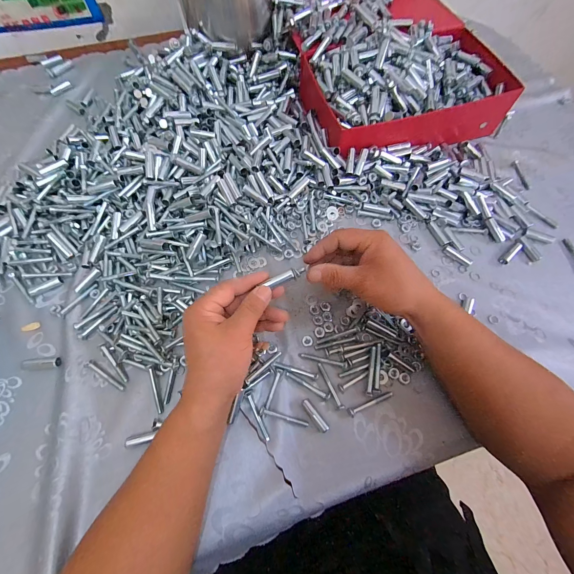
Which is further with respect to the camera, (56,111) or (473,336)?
(56,111)

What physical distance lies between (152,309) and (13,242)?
0.238 meters

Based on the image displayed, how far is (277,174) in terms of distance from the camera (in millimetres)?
406

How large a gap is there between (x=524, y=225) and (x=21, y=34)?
3.213 ft

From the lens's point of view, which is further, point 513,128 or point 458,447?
point 513,128

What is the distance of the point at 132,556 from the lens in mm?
211

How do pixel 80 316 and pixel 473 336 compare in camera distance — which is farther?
pixel 80 316

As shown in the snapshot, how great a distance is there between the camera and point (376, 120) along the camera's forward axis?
0.397 meters

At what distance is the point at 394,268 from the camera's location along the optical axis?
0.275 m

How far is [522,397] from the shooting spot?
0.263m

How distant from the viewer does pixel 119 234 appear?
38.8cm

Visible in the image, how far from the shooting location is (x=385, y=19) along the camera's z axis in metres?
0.464

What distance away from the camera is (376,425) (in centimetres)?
31.4

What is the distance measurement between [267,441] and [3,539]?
10.61 inches

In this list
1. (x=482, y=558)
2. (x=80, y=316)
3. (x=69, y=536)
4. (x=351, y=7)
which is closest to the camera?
(x=69, y=536)

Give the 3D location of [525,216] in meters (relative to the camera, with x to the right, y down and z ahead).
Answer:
(0.362, -0.106, 0.425)

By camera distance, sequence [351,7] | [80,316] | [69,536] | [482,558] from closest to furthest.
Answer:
[69,536]
[80,316]
[482,558]
[351,7]

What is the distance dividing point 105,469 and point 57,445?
0.193 ft

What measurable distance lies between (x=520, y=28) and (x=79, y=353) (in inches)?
52.54

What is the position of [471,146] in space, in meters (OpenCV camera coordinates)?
(0.303, -0.230, 0.459)

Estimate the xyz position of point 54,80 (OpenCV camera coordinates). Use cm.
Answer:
(-44.6, -39.6, 53.6)

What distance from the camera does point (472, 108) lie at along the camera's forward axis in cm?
43.6

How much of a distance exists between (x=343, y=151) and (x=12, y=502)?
572mm
